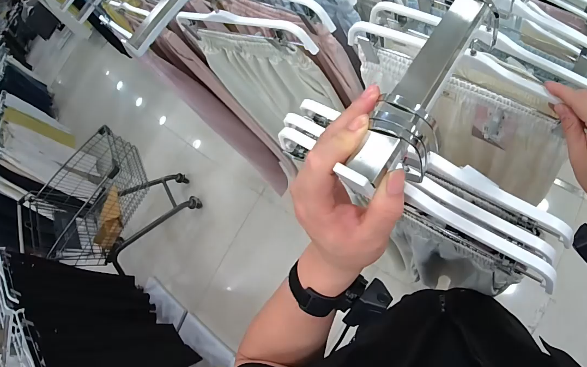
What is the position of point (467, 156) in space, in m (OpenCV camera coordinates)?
(0.284, -0.044, 0.495)

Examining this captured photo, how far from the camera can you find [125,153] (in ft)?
5.497

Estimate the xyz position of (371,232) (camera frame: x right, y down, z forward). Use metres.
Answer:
(0.057, 0.037, 0.242)

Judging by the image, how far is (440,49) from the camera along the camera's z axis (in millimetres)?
222

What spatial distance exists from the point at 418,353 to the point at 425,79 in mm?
256

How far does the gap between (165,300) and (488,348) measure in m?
1.989

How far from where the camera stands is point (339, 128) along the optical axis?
0.234 meters

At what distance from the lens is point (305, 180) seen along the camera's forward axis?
230mm

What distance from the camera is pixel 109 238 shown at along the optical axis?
1644 mm

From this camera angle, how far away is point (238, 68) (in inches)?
26.76

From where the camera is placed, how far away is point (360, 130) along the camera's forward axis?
0.725 feet

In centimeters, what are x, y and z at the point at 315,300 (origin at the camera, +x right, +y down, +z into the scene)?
(1.8, 11.5, 31.8)

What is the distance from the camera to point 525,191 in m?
0.463

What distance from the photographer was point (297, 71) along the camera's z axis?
556mm
